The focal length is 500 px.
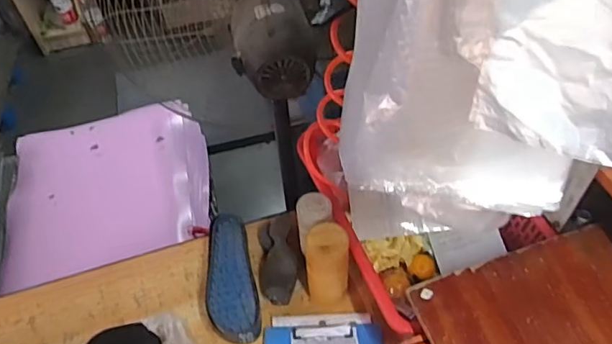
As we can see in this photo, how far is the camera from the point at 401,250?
39.26 inches

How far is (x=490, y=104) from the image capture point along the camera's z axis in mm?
320

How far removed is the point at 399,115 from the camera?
45.0cm

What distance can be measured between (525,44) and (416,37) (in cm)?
13.1

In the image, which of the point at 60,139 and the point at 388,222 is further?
the point at 60,139

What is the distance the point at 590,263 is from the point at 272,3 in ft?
2.299

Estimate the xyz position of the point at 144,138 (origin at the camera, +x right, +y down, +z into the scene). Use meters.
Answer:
(-0.608, -0.124, 1.915)

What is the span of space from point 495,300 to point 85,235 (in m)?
1.327

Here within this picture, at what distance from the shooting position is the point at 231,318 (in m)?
0.929

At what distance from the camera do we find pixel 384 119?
457 mm

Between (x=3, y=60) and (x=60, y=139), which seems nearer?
(x=60, y=139)

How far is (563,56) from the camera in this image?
0.288m

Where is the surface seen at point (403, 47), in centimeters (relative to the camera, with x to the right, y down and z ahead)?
(8.0, -10.1, 42.2)

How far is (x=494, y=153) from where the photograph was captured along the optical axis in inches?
18.66

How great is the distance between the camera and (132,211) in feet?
5.568

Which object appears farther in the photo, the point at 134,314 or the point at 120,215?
the point at 120,215

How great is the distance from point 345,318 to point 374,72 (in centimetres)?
64.0

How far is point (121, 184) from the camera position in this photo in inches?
70.22

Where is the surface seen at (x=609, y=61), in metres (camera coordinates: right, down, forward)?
(0.160, -0.058, 0.272)

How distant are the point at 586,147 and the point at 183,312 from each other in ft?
2.861

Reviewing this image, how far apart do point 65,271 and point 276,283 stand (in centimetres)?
86.5

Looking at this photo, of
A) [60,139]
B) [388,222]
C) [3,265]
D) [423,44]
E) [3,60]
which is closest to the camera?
[423,44]

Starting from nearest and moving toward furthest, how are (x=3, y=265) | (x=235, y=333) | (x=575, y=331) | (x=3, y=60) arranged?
1. (x=575, y=331)
2. (x=235, y=333)
3. (x=3, y=265)
4. (x=3, y=60)
